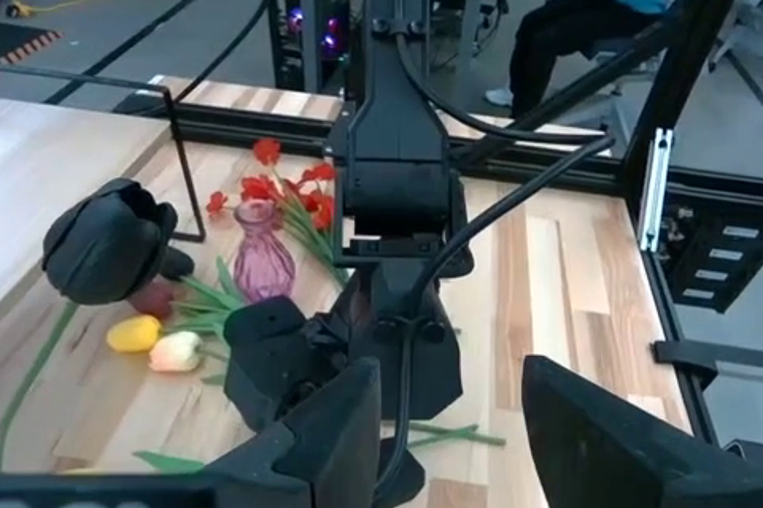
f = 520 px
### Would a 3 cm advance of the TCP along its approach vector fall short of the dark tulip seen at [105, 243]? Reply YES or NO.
YES

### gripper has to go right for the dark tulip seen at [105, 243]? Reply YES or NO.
NO

